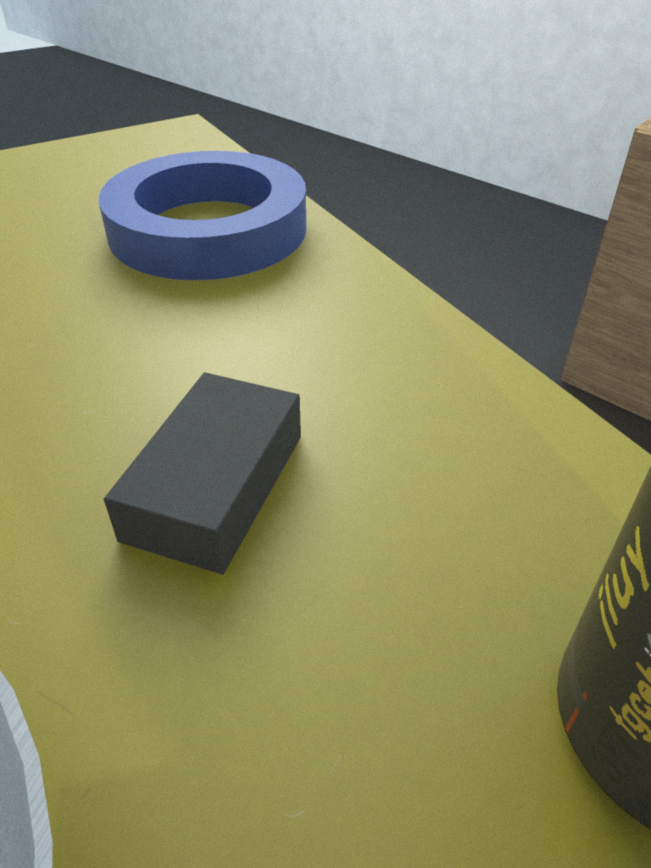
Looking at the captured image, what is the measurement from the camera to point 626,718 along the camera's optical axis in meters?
0.15

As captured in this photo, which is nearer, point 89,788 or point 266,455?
point 89,788

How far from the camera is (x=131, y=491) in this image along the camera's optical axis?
8.62 inches

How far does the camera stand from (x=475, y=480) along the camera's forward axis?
254 mm

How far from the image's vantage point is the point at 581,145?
7.396ft

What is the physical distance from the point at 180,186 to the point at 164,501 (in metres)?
0.27

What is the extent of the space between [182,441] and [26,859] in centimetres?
13.1

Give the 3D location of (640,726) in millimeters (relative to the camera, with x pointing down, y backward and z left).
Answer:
(63, -149, -68)

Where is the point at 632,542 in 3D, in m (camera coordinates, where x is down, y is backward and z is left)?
(0.023, -0.143, -0.064)

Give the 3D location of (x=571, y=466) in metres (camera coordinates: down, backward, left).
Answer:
(0.012, -0.259, -0.093)

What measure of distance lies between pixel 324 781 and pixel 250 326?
0.684ft

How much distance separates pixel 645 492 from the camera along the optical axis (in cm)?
14.0

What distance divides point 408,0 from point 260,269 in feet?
8.18

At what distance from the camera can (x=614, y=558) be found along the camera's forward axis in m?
0.15

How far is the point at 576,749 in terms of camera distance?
17.6cm

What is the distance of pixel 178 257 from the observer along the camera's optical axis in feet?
1.15

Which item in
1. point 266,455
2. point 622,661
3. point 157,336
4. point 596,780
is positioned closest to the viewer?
point 622,661

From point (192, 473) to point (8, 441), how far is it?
92 mm

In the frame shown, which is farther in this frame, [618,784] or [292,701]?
[292,701]

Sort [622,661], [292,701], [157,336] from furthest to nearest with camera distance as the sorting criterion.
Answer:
1. [157,336]
2. [292,701]
3. [622,661]

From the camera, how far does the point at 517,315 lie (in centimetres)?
189.7

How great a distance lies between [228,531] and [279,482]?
0.132 ft
